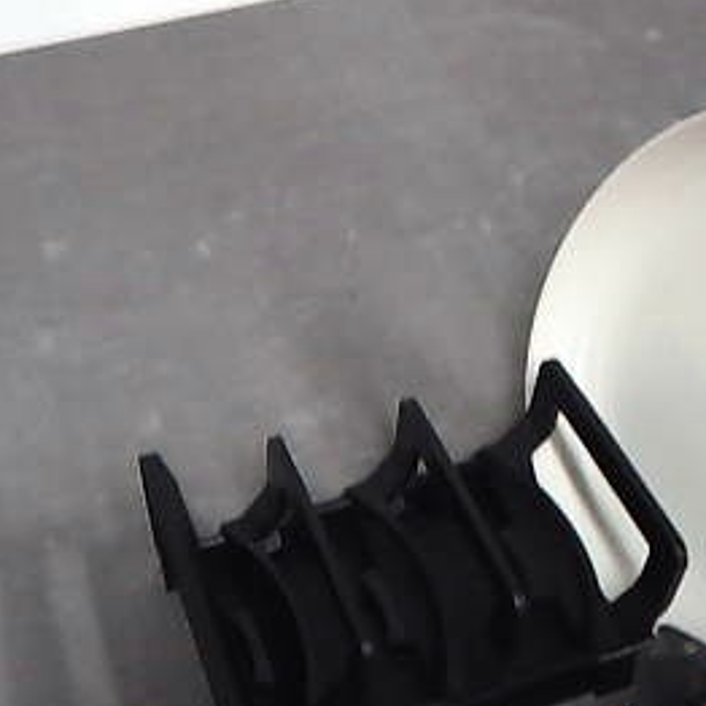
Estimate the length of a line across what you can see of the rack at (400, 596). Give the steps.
True size ≈ 17.7 cm
Edge pixels: (192, 637), (655, 502)
Size in the image = sqrt((655 - 192)^2 + (637 - 502)^2) = 482 px
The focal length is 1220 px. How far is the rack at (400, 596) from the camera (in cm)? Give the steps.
Distance from the camera = focal length * true size / size in the image = 1220 * 17.7 / 482 = 44.8 cm
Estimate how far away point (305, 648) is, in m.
0.473
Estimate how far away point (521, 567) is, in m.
0.510
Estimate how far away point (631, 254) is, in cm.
51.1
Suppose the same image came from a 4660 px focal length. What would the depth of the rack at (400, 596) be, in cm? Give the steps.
Distance from the camera = focal length * true size / size in the image = 4660 * 17.7 / 482 = 171.1 cm
